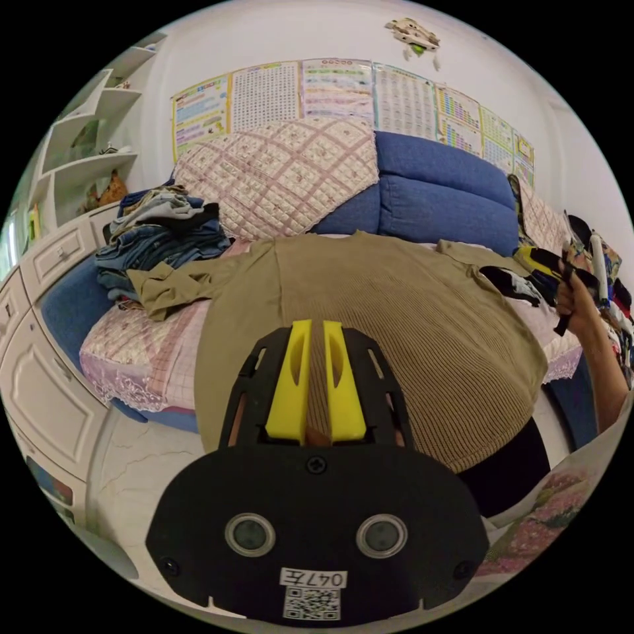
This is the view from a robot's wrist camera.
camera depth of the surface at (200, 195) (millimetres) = 1068
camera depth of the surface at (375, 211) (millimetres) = 1210
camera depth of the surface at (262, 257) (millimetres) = 981
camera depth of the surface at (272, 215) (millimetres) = 1153
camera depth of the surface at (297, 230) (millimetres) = 1206
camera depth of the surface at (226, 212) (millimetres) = 1131
